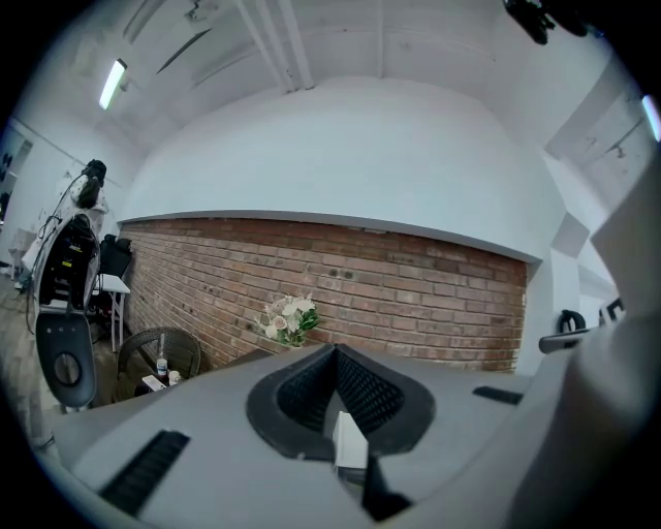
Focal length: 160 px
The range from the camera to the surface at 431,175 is 59.3 centimeters.
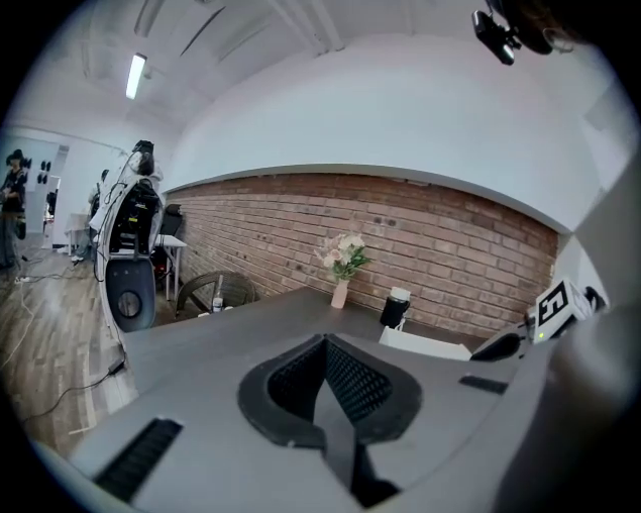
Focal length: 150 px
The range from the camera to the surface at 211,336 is 28.6 centimeters.
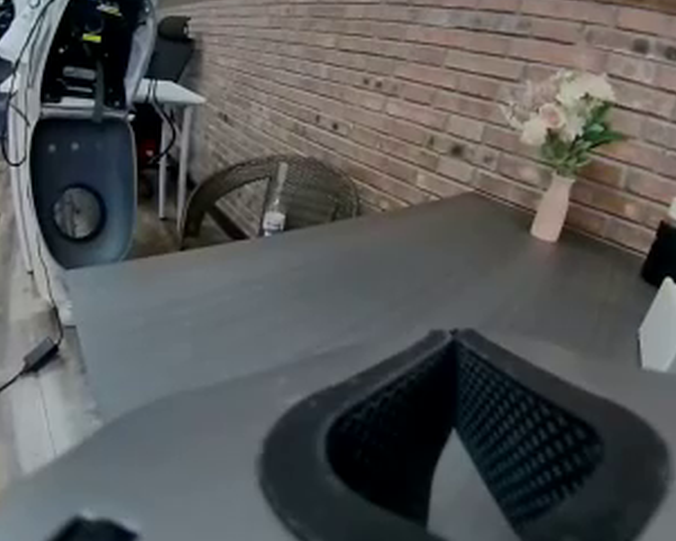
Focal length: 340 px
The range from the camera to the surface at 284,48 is 130.6 centimeters.
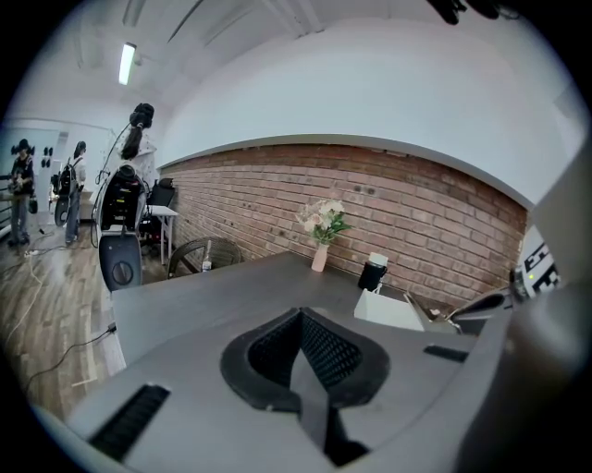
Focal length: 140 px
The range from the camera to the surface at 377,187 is 63.8 centimeters.
